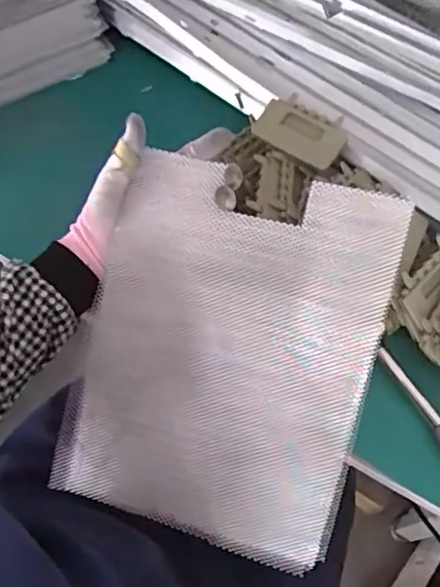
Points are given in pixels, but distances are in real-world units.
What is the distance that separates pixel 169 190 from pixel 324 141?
6.07 inches

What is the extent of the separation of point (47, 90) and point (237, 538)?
1.815 ft

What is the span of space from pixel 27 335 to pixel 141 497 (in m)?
0.181

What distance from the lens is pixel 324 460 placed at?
48.8 centimetres

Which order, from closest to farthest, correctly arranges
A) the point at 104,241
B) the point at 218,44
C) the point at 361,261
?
the point at 361,261 < the point at 104,241 < the point at 218,44

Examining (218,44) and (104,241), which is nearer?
(104,241)

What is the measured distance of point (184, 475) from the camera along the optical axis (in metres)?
0.510

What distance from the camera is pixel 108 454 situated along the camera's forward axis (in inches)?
20.32

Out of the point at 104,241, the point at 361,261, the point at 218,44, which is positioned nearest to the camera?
the point at 361,261

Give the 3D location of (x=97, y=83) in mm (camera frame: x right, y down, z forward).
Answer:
(-147, -249, 707)

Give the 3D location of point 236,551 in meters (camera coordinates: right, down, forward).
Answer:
(0.014, 0.234, 0.487)

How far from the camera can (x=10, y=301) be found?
487 mm

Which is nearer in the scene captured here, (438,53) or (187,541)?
(187,541)

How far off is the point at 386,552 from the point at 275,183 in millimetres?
934

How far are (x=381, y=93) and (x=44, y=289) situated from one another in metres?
0.372

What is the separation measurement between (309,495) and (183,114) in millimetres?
456

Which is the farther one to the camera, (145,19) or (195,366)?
(145,19)

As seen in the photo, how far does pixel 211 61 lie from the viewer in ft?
2.067

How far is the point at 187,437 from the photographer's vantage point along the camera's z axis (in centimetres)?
51.3

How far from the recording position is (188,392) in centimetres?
51.6

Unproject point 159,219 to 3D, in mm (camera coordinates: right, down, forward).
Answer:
(-55, -66, 521)

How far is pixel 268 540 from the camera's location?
1.595ft

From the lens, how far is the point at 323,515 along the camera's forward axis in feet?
1.582
